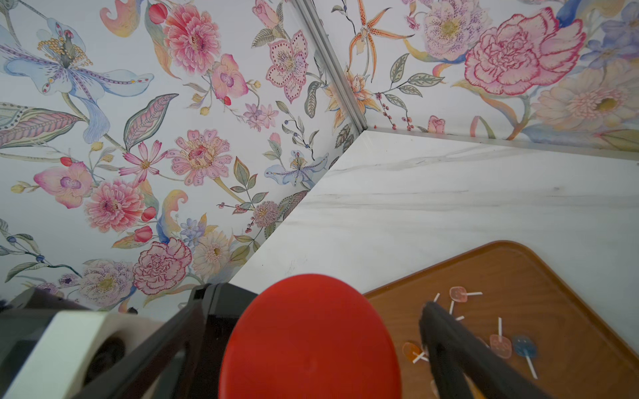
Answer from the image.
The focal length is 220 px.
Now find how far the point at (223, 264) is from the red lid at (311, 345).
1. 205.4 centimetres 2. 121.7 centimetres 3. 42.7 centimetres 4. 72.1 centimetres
4
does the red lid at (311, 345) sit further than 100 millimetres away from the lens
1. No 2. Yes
1
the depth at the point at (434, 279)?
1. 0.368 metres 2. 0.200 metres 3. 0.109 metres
1
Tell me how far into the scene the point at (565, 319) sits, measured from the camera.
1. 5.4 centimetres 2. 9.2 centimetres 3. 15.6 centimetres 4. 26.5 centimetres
4
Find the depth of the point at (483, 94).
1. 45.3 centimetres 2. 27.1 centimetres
1
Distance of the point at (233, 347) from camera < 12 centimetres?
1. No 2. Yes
2
